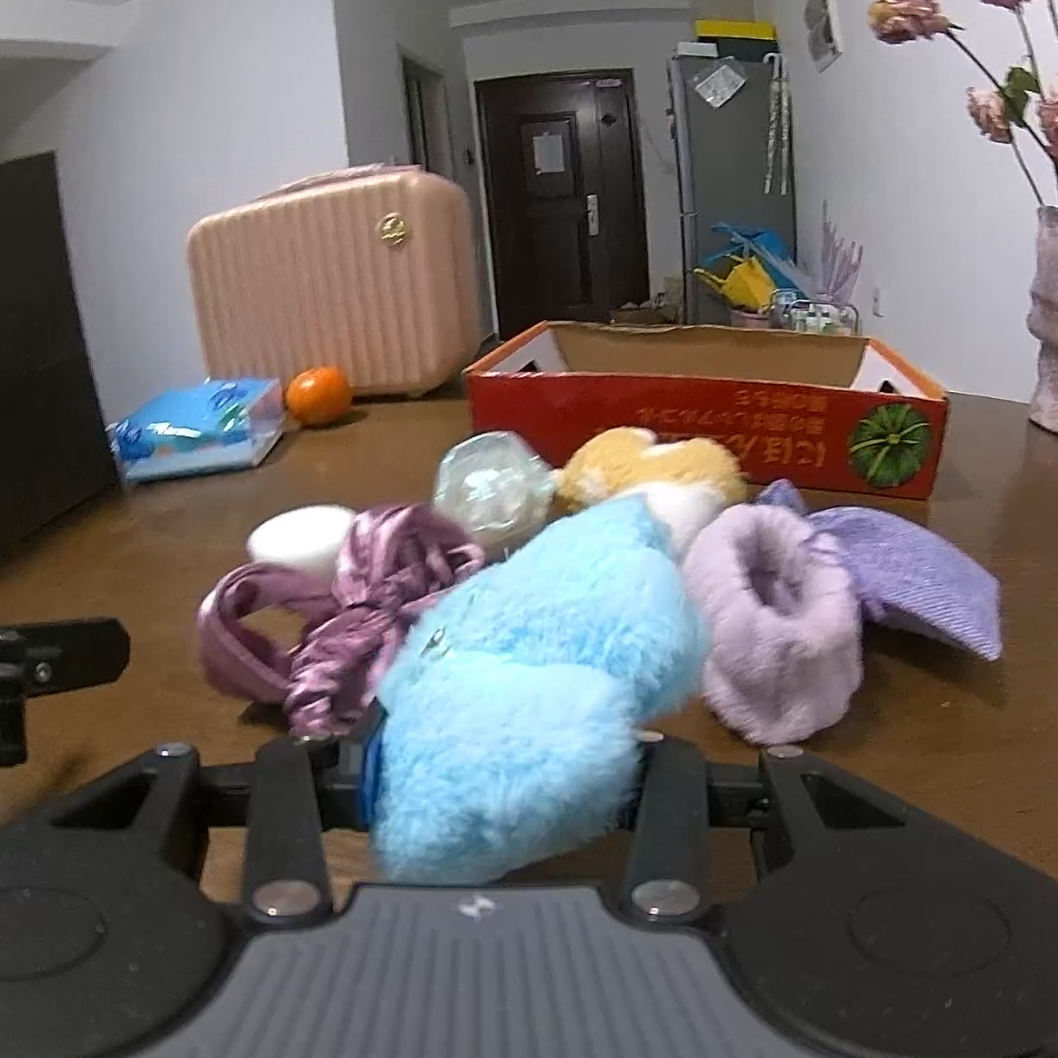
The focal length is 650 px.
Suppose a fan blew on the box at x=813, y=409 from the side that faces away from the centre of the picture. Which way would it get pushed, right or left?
left

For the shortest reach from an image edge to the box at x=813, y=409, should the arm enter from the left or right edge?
right

